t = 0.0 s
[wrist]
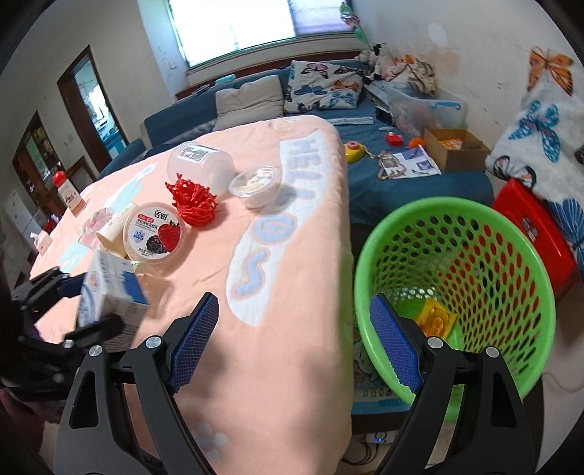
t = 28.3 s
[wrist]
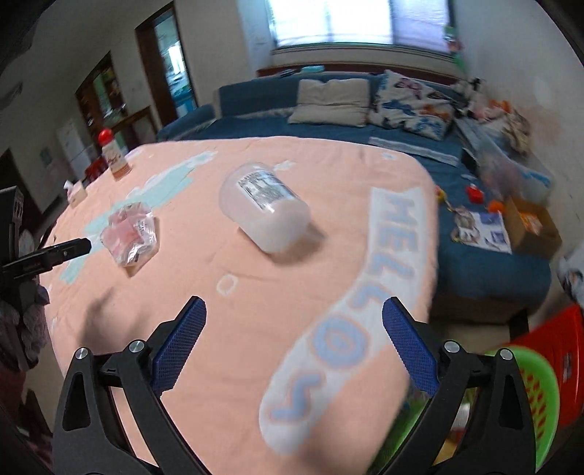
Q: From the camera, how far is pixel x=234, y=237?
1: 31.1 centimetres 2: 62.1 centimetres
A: 1
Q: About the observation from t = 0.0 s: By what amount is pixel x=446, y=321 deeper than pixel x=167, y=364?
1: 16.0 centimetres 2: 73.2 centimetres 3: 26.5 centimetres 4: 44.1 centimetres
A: 3
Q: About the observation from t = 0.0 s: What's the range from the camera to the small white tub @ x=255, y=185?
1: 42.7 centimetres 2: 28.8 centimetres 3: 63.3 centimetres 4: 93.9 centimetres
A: 2
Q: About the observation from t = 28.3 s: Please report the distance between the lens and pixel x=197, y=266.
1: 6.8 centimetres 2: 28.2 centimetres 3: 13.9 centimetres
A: 2
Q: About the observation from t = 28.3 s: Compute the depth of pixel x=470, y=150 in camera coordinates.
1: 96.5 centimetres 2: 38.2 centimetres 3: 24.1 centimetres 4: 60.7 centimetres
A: 1
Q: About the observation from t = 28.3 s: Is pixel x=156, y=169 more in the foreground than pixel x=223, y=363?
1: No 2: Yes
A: 1
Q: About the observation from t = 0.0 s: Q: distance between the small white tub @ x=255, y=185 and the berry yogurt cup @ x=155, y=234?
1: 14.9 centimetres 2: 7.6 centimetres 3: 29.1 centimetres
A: 1
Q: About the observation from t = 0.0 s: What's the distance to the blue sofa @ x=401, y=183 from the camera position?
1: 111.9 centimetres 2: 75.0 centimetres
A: 2
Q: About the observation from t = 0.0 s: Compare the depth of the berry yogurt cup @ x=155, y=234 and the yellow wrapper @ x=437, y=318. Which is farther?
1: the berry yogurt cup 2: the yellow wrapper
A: 2
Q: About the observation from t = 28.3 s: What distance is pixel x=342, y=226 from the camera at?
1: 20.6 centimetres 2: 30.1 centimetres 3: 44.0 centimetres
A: 2
